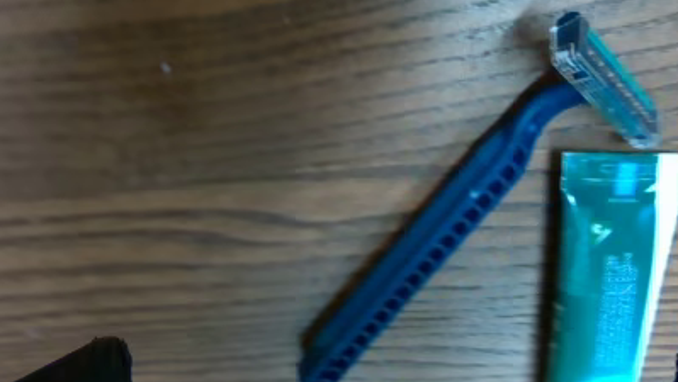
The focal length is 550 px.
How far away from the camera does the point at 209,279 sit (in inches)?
6.17

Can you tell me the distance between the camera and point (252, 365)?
0.166m

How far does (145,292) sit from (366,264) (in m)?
0.062

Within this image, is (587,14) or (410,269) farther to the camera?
(410,269)

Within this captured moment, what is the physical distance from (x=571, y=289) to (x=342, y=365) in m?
0.066

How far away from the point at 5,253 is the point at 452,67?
0.129m

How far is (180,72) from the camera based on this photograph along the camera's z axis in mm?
137

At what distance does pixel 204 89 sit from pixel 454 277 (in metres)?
0.081

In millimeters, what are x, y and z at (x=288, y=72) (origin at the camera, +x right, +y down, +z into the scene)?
(-12, -29, 134)

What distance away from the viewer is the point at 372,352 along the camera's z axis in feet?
0.523

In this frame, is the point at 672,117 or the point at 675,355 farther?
the point at 675,355

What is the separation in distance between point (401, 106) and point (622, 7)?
56 mm

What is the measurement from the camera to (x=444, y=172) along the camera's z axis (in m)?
0.138

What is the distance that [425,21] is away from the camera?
0.126 meters

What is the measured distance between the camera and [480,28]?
0.125 meters

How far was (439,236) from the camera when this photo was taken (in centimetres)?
13.7

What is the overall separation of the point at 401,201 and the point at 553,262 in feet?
0.146

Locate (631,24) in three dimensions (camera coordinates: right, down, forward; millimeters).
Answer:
(68, -39, 120)

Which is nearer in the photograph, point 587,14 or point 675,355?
point 587,14

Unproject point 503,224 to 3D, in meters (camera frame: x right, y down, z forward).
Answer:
(0.043, 0.009, 0.141)

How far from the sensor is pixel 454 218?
13.5cm
